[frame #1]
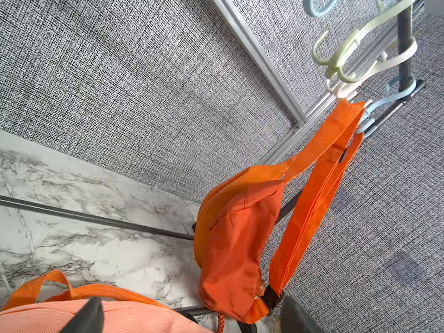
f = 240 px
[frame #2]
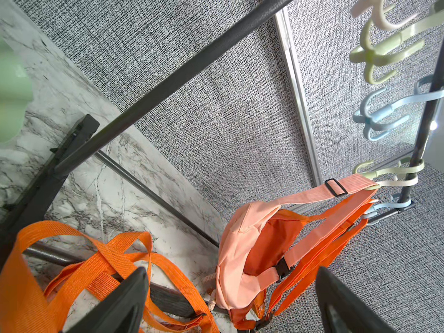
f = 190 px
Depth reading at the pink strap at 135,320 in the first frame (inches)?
11.6
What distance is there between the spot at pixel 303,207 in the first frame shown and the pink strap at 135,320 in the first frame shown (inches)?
13.8
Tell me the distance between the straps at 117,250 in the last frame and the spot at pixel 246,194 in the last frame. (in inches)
24.6
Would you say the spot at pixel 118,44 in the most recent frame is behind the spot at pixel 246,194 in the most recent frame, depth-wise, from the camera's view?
No.
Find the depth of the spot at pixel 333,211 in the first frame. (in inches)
31.8
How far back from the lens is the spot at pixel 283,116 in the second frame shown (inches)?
24.9
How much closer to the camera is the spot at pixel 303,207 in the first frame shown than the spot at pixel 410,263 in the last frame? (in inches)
6.0
